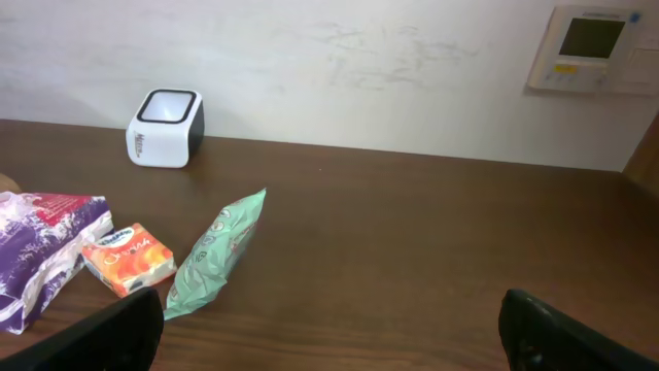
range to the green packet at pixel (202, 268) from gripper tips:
199 millimeters
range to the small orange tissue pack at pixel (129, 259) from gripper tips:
273 millimeters
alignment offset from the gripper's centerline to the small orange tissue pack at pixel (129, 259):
179 millimeters left, 114 millimeters down
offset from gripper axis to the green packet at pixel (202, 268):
100 millimeters left, 100 millimeters down
